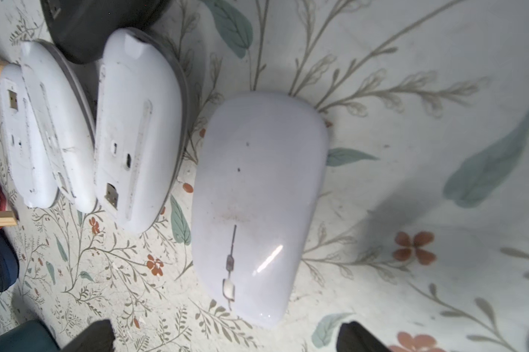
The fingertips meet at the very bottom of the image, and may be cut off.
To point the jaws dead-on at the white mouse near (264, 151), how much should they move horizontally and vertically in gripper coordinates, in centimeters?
1.4 to the right, then 5.7 up
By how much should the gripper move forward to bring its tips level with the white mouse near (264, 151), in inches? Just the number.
1.4
